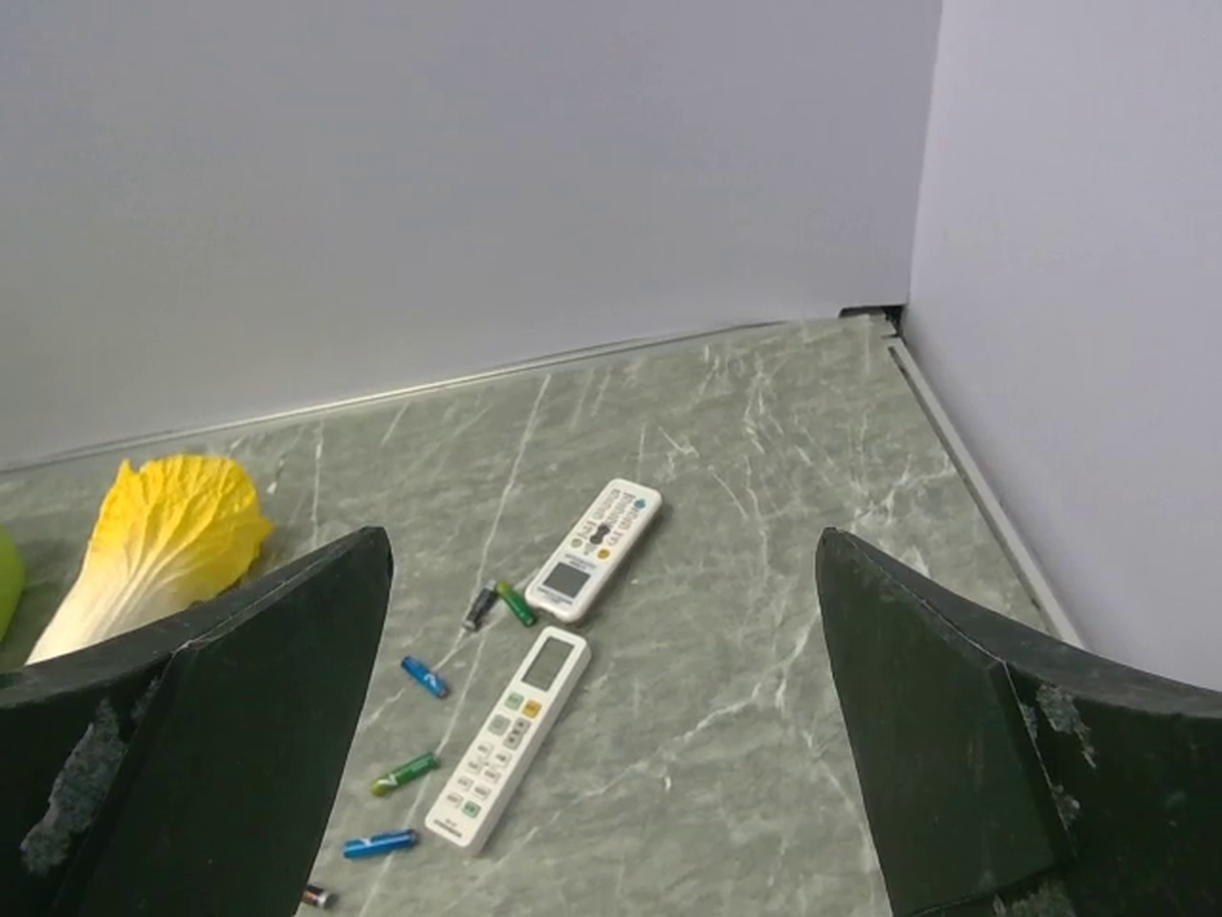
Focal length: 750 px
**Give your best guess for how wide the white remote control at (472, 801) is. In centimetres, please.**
Roughly 3.9 centimeters.

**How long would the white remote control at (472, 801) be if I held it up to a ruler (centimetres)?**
Roughly 14.7 centimeters.

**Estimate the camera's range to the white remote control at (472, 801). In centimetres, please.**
Roughly 45.4 centimeters.

